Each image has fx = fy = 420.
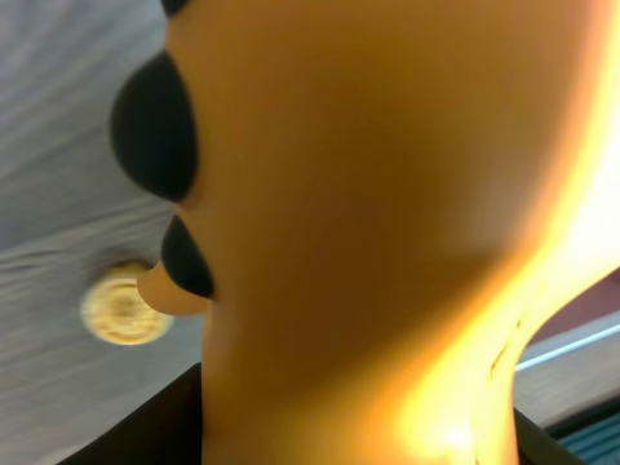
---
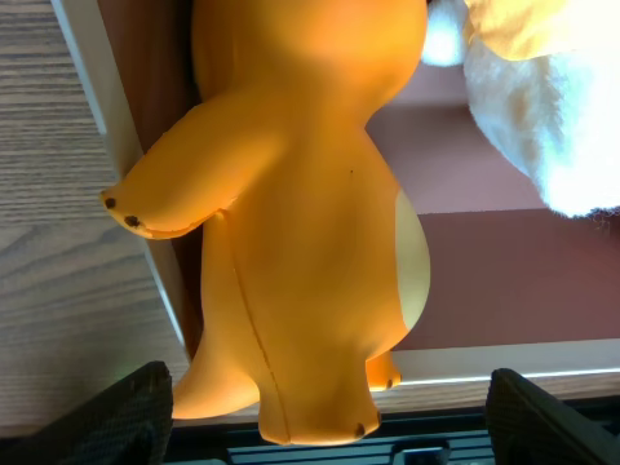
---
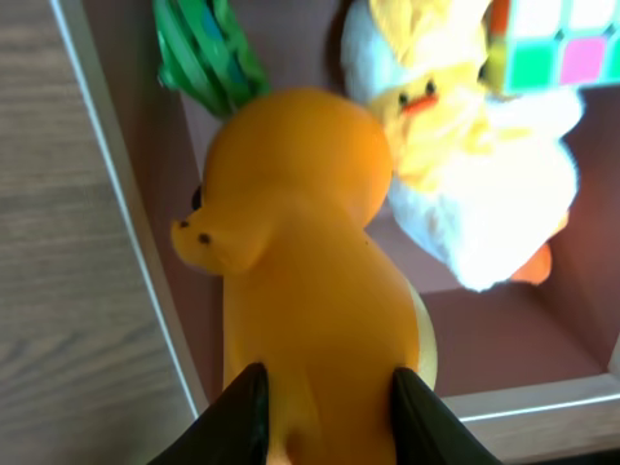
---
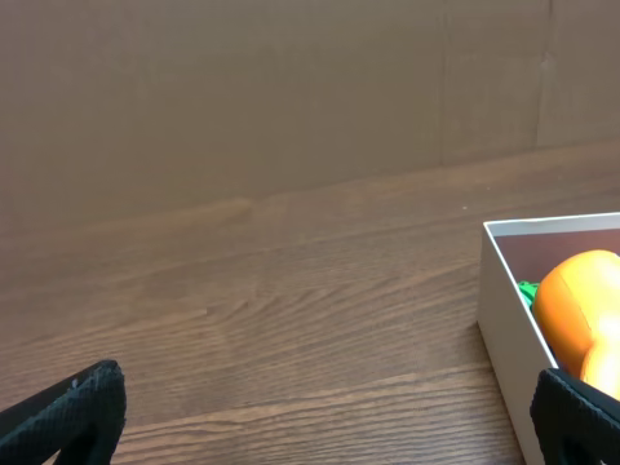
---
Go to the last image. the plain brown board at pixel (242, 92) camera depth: 54 centimeters.
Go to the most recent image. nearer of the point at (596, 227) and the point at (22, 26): The point at (596, 227).
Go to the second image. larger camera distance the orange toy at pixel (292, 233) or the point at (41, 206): The point at (41, 206).
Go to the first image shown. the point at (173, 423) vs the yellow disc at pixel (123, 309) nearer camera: The point at (173, 423).
